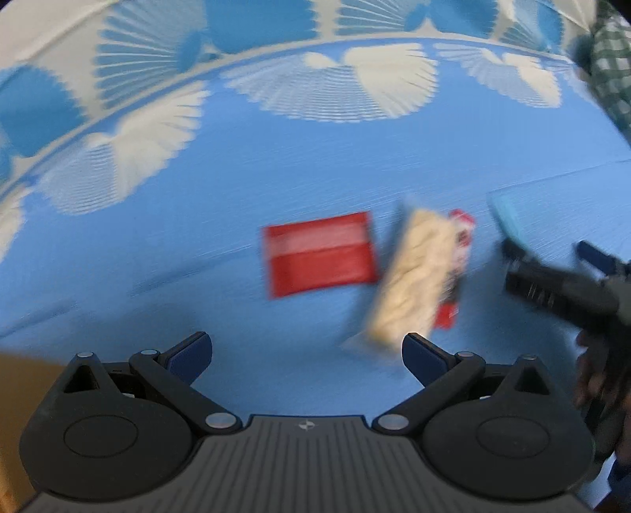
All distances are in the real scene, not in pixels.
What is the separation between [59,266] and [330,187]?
30.0cm

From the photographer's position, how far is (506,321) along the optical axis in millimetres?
196

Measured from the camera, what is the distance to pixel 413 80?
0.970 feet

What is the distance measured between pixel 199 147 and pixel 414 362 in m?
0.272

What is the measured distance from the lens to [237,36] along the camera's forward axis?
0.853 ft

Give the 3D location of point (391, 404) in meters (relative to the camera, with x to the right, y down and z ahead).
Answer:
(0.056, 0.096, 0.180)

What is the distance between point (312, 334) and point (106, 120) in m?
0.352

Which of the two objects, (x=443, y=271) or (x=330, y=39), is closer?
(x=443, y=271)

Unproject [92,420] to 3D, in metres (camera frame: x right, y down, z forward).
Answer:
(-0.051, 0.037, 0.048)

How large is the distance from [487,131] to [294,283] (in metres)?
0.279

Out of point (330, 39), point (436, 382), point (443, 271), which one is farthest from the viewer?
point (330, 39)

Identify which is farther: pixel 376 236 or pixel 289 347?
pixel 376 236

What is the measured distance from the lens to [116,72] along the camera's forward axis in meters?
0.230

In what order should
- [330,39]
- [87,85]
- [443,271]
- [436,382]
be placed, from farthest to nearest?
[330,39]
[87,85]
[443,271]
[436,382]

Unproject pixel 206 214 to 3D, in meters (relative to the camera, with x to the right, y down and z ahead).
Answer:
(-0.089, -0.042, 0.241)

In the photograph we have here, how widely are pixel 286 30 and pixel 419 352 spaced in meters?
0.363

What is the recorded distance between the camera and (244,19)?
0.243 m

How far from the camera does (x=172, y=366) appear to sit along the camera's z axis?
0.097 m

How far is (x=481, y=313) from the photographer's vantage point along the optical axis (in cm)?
20.0

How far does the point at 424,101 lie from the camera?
28.3cm

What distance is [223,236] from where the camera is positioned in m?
0.232

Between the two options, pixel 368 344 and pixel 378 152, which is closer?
pixel 368 344

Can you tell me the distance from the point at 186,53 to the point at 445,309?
0.374 metres
